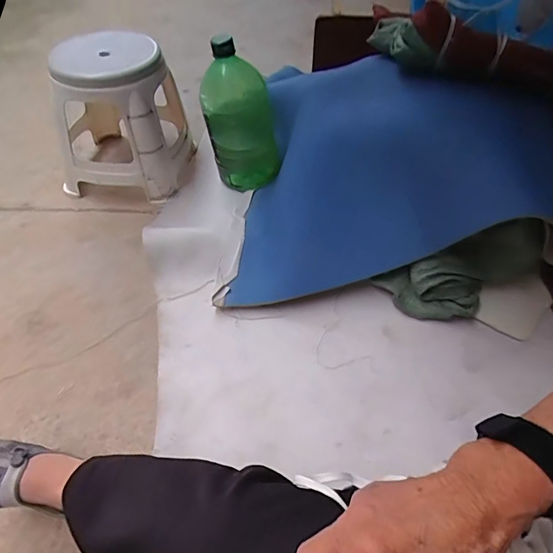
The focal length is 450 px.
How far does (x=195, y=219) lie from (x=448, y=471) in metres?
0.955

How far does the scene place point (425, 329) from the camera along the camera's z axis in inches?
35.05

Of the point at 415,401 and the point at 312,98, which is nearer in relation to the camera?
the point at 415,401

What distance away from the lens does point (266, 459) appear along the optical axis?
28.48 inches

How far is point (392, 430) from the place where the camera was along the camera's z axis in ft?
2.476

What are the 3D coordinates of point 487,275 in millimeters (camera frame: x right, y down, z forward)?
(413, -2, 885)

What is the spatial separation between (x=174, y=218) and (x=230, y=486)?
86.3 centimetres

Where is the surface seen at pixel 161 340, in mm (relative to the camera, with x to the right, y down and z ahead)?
(-222, 125, 876)

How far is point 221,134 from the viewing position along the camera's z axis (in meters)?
1.114

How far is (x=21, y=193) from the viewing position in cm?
121.2

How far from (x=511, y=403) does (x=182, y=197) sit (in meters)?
0.895

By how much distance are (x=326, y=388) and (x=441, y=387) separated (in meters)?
0.203

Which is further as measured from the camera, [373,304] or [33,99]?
[33,99]

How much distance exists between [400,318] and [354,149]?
0.435m

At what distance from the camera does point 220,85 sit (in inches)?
40.86

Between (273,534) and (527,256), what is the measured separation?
0.729m

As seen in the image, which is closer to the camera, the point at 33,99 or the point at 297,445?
the point at 297,445

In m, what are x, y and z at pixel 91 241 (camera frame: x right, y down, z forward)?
(-0.443, -0.083, 1.082)

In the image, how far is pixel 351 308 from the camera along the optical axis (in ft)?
2.996

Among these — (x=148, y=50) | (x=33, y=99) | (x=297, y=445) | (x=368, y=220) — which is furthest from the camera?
(x=33, y=99)

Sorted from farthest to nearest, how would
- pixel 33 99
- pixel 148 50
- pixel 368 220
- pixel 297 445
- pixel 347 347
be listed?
1. pixel 33 99
2. pixel 368 220
3. pixel 148 50
4. pixel 347 347
5. pixel 297 445

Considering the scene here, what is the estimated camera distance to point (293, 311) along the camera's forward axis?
915 millimetres

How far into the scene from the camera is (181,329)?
2.917 ft
